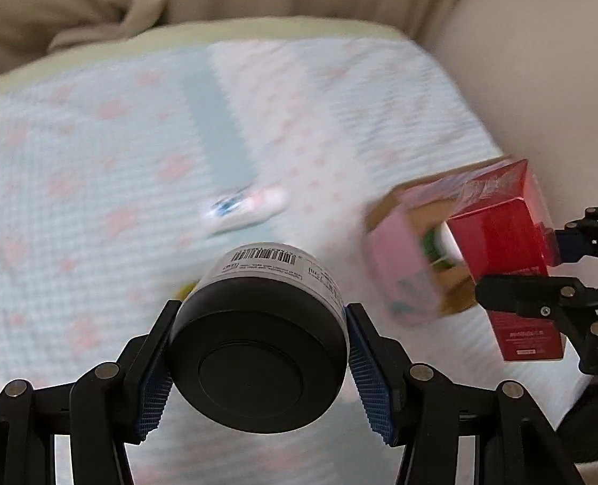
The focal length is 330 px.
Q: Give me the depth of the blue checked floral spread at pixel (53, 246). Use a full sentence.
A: The blue checked floral spread at pixel (53, 246) appears at a camera distance of 33.8 cm.
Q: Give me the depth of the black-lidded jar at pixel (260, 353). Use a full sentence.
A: The black-lidded jar at pixel (260, 353) appears at a camera distance of 8.2 cm.
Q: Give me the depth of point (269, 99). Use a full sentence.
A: Point (269, 99) appears at a camera distance of 52.6 cm.
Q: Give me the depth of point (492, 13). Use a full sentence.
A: Point (492, 13) appears at a camera distance of 64.3 cm.
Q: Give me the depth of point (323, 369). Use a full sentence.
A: Point (323, 369) appears at a camera distance of 8.6 cm.
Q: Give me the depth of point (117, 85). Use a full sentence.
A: Point (117, 85) appears at a camera distance of 46.7 cm.
